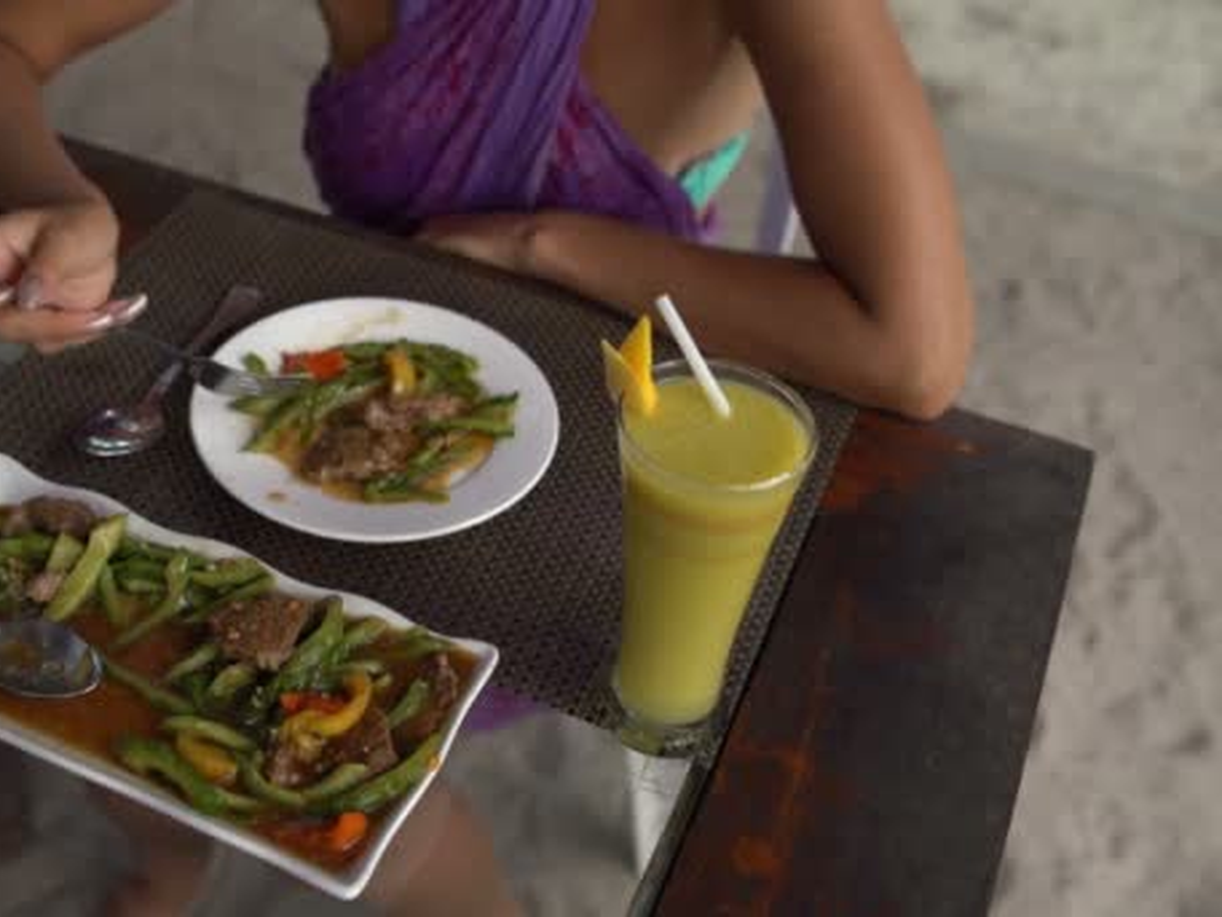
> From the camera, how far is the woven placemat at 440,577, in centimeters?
about 107.0 cm
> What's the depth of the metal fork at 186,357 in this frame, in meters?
about 1.175 m
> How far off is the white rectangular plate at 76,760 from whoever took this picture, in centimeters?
about 94.9 cm
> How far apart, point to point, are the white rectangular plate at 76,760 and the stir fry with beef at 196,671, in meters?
about 0.073 m
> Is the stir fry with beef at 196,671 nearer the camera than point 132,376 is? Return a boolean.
true
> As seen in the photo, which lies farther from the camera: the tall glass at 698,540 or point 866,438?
point 866,438
